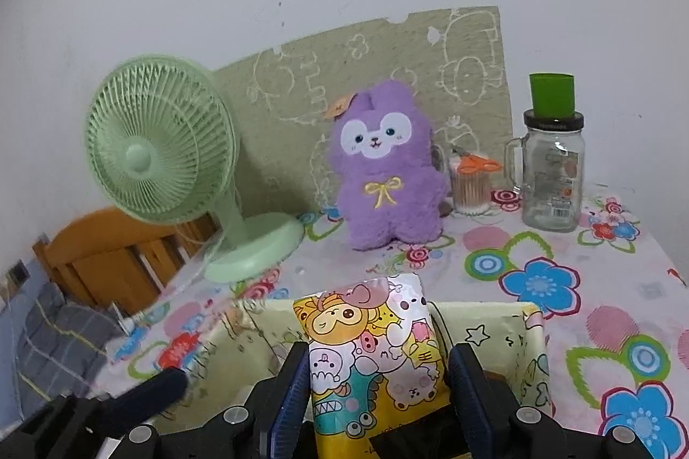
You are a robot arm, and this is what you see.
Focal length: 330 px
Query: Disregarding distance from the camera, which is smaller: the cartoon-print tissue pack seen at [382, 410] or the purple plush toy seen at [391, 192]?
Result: the cartoon-print tissue pack
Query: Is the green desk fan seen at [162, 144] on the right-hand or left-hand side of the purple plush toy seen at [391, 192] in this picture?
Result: left
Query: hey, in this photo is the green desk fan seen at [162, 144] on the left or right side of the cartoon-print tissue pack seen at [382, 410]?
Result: left
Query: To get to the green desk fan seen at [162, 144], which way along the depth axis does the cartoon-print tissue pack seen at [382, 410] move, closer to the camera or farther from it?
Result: farther
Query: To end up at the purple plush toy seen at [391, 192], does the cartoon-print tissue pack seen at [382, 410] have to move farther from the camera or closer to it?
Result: farther
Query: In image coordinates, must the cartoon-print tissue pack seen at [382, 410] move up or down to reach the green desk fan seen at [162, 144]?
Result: up
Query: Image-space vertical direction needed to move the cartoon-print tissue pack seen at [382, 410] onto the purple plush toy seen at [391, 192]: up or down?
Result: up
